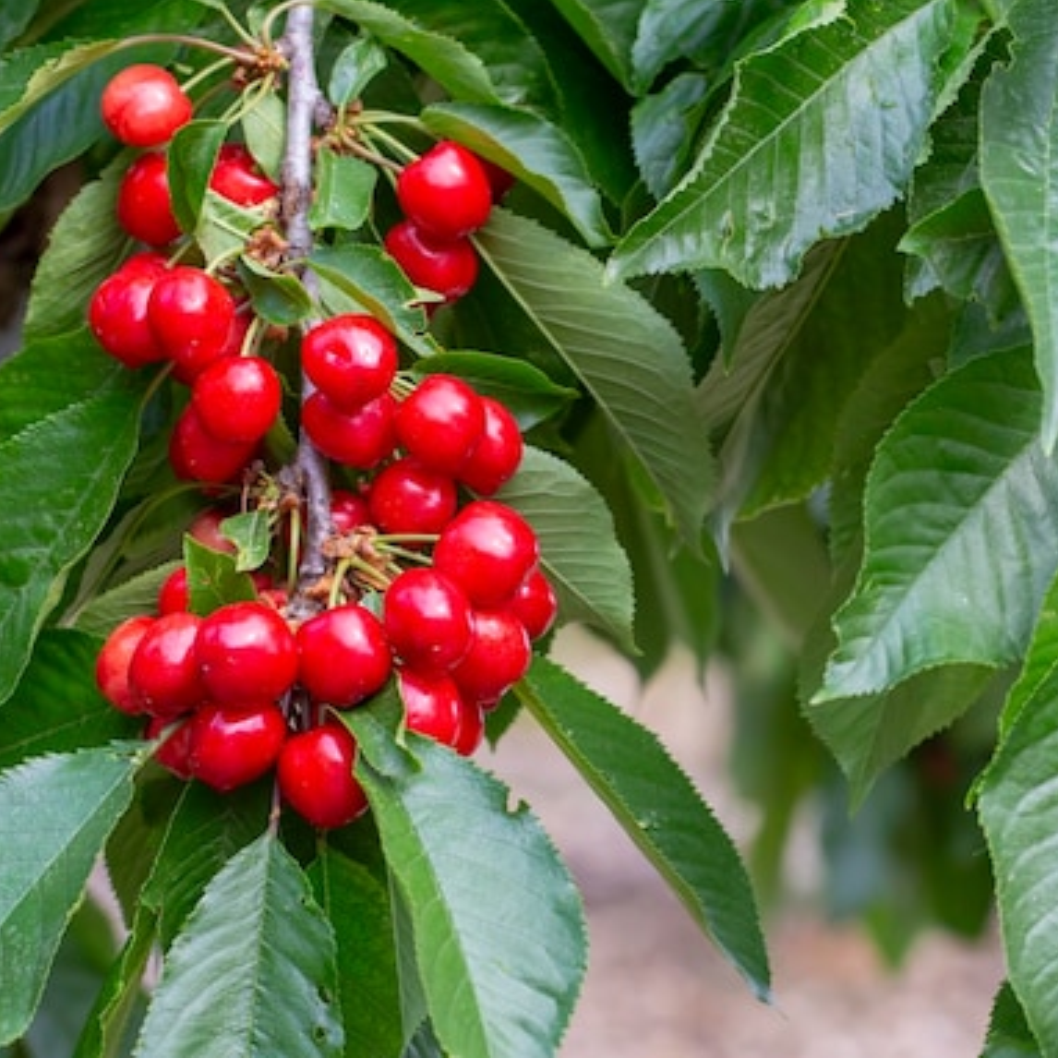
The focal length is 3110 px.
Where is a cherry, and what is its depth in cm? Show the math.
Location: (322, 776)
Endpoints: (308, 729), (336, 826)
Size in pixels = √((336 - 308)² + (826 - 729)²) = 101 px
True size ≈ 2.0 cm
Depth = focal length × true size / size in pixels = 3110 × 2.0 / 101 = 61.6 cm
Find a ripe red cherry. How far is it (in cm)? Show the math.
Location: (128, 311)
Endpoints: (123, 364), (134, 256)
Size in pixels = √((134 - 123)² + (364 - 256)²) = 109 px
True size ≈ 2.3 cm
Depth = focal length × true size / size in pixels = 3110 × 2.3 / 109 = 65.6 cm
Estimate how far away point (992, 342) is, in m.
0.695
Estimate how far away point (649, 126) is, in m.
0.735
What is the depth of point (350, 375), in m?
0.632
